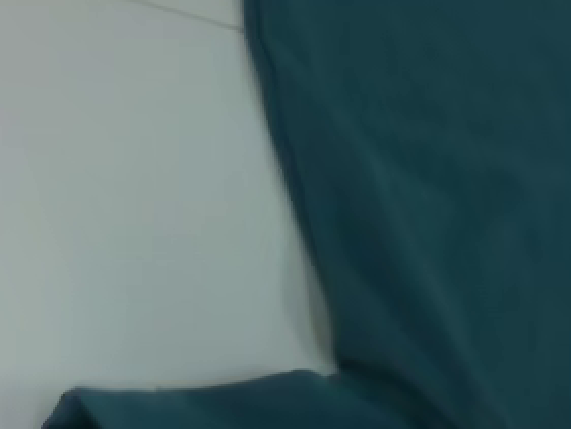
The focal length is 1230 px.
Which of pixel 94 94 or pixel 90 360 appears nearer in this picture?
pixel 90 360

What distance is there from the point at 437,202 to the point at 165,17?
0.290ft

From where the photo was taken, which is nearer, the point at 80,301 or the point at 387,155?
the point at 80,301

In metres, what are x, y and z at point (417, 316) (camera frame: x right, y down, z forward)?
(0.032, 0.024, 0.297)

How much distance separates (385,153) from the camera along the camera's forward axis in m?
0.338

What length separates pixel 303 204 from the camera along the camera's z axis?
1.017 ft

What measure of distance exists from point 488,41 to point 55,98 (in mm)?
163

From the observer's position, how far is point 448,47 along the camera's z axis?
1.274 ft

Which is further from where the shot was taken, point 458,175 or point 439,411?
point 458,175

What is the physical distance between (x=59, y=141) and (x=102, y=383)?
0.067m

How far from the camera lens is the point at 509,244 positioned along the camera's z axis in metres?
0.333

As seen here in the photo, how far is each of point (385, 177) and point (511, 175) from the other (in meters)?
0.046

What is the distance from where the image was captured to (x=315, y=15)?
36.9cm

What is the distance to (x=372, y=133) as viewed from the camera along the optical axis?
13.46 inches

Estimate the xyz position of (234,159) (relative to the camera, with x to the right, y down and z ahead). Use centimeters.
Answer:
(-1.3, -1.4, 31.0)

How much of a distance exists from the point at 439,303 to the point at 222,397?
72mm

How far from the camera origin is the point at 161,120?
30.6 cm

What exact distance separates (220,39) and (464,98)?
0.258ft

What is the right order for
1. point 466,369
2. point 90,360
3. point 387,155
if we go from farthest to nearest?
point 387,155, point 466,369, point 90,360

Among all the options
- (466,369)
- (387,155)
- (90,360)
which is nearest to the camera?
(90,360)

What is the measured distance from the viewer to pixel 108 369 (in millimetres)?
247

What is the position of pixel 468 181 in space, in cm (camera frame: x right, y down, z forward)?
(5.0, -0.9, 34.5)

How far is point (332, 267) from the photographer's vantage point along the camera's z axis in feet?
0.977
